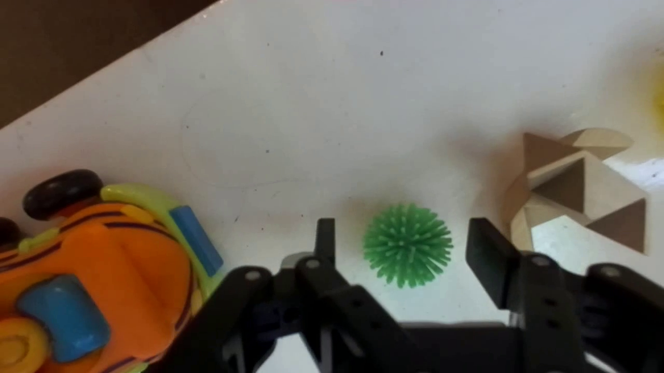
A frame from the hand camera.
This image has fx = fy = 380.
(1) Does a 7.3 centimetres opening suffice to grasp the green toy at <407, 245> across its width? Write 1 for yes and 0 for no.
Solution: 1
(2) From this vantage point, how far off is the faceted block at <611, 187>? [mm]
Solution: Approximately 151 millimetres
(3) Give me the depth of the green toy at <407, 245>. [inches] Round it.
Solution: Approximately 6 inches
